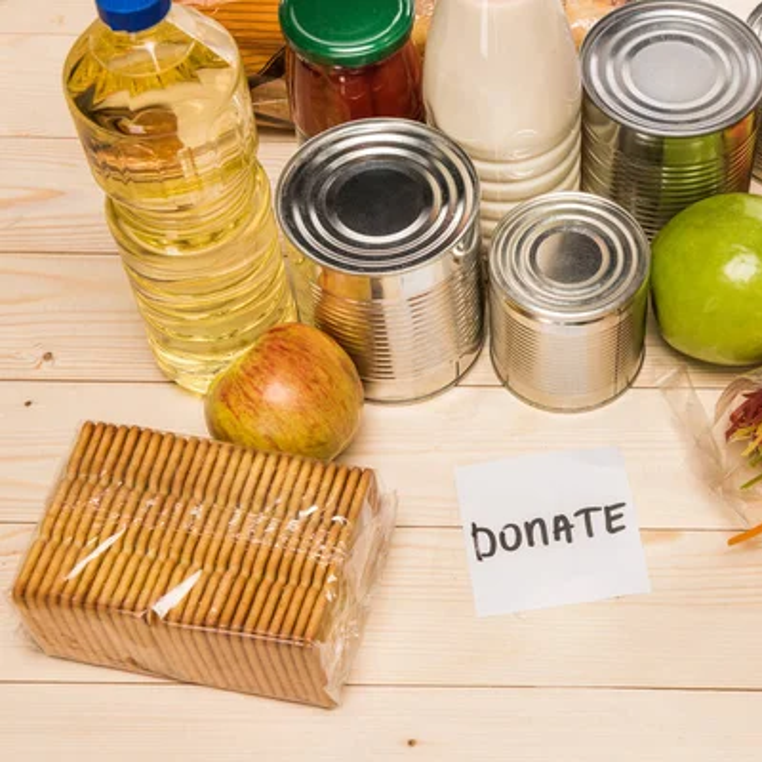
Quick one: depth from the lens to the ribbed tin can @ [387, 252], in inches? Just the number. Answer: 36.4
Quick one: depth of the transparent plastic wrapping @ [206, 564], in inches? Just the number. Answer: 34.7
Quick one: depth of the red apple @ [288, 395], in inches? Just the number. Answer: 36.3
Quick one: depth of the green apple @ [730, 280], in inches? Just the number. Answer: 37.2
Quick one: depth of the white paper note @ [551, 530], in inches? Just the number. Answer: 37.6
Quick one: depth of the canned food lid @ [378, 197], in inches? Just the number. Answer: 37.2
